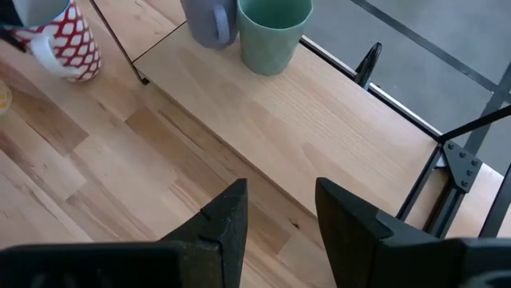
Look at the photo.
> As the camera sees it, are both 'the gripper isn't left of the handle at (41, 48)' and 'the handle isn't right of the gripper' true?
Yes
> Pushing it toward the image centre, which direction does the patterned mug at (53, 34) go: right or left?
Right
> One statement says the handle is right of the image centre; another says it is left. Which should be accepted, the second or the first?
The second
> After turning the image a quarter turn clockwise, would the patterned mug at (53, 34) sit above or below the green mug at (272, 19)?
Above
